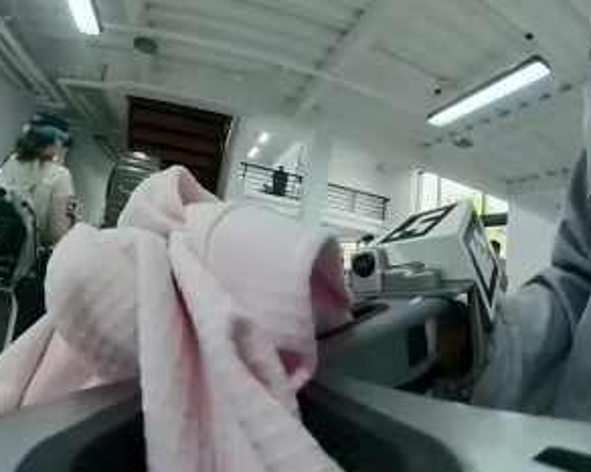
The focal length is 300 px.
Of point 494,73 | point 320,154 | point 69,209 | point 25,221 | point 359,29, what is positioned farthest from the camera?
point 320,154

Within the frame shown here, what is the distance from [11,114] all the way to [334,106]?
12.438ft

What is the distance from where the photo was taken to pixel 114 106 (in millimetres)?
3213

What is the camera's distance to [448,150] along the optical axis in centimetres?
397.9

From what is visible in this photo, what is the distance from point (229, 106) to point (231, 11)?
1.155 meters

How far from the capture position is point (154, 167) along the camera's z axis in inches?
119.16

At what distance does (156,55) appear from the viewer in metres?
2.590

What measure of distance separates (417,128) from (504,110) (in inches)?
41.06

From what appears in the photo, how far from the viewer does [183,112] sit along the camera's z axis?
11.076 ft

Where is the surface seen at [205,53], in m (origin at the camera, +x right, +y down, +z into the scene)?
(-0.808, -1.761, 2.563)

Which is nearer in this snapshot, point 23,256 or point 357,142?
point 23,256

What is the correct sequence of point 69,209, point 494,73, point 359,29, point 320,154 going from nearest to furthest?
point 69,209 → point 359,29 → point 494,73 → point 320,154

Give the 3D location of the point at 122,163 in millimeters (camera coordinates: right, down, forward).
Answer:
(-1864, -804, 2918)

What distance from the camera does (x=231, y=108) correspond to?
10.267 ft

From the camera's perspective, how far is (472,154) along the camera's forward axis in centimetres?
393.2

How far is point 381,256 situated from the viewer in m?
0.205

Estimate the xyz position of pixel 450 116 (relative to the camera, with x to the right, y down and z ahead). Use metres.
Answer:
(1.399, -1.032, 2.554)

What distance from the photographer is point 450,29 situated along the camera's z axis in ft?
6.383

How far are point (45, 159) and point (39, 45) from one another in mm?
2548

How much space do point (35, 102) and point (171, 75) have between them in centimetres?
197.9

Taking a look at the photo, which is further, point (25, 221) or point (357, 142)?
point (357, 142)

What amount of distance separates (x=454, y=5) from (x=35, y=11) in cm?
338.6

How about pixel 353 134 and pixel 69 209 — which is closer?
pixel 69 209
